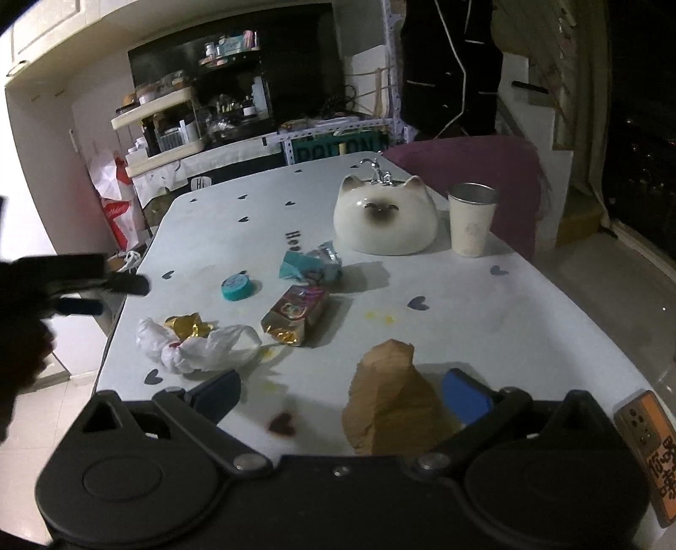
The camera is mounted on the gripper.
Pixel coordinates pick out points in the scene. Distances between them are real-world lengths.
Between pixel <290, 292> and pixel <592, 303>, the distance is 64.7 inches.
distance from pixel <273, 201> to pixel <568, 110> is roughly 67.8 inches
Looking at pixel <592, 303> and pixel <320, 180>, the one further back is pixel <592, 303>.
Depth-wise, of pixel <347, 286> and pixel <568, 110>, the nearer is pixel <347, 286>.
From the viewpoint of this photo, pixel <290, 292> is 16.4 inches away.
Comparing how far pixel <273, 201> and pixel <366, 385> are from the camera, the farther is pixel <273, 201>.
